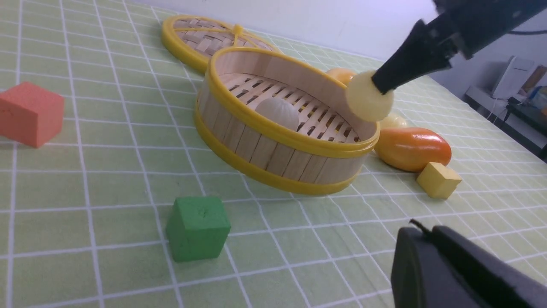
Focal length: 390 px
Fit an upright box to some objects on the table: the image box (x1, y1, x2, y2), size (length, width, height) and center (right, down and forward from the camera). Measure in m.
- green block: [166, 197, 231, 262]; [0.036, 0.033, 0.034]; [-0.058, 0.057, 0.288] m

